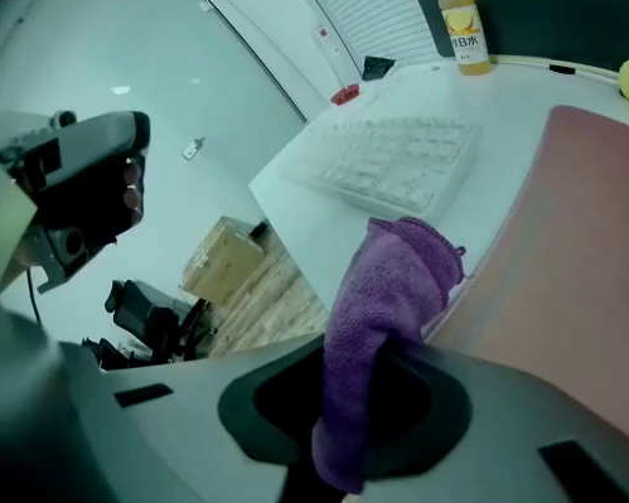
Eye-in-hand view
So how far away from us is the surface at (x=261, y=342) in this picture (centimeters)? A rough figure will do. 133 centimeters
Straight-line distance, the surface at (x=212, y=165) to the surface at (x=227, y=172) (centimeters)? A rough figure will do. 13 centimeters
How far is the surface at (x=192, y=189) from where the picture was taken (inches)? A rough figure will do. 59 inches
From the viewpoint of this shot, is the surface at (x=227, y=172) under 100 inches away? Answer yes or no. yes
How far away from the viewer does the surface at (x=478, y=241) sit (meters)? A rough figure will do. 0.11 meters
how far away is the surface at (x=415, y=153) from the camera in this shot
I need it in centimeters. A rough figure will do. 16 centimeters
